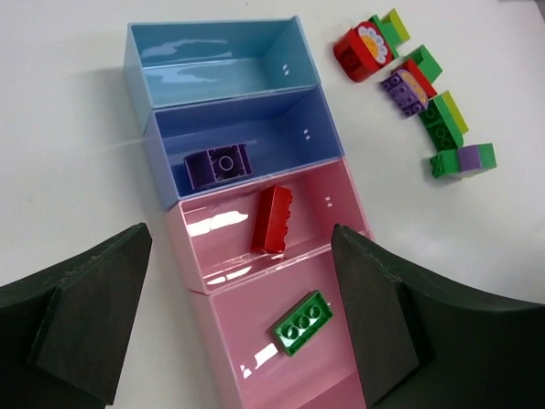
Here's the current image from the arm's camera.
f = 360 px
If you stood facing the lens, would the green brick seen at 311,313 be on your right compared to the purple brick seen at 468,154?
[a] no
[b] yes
b
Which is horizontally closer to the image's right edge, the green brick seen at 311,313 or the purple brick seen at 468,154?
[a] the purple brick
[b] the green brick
a
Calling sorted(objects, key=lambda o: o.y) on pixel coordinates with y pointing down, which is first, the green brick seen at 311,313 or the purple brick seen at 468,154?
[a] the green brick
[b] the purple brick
b
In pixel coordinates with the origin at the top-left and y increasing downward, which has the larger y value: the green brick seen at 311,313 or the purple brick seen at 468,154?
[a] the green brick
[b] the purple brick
a
